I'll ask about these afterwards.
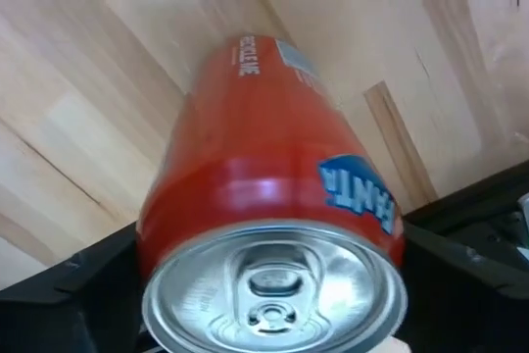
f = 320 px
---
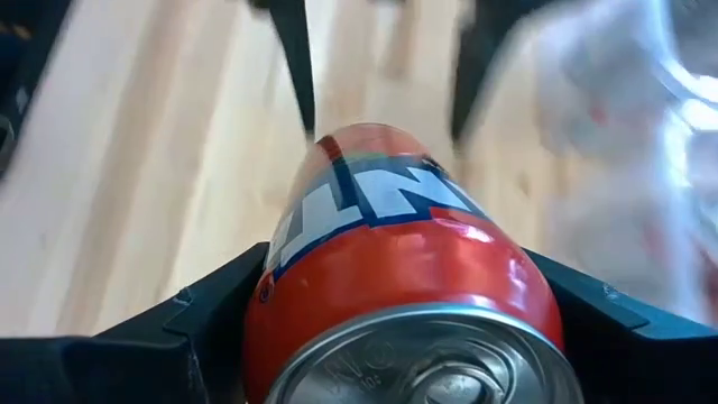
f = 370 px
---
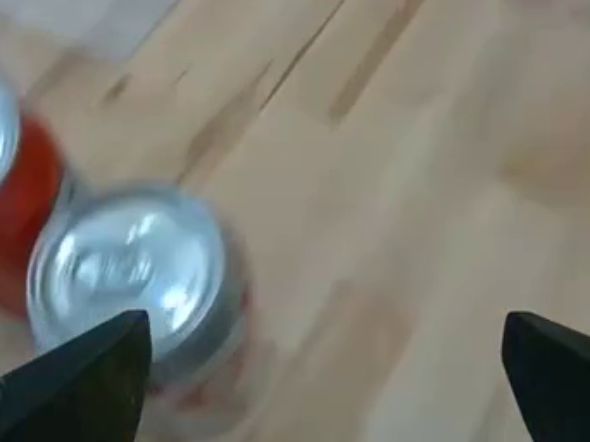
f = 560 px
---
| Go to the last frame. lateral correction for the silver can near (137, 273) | left |
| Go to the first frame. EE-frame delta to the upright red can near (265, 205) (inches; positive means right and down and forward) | [-0.2, -1.1, -1.5] |
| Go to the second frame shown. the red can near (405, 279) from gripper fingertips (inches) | 1.9 |
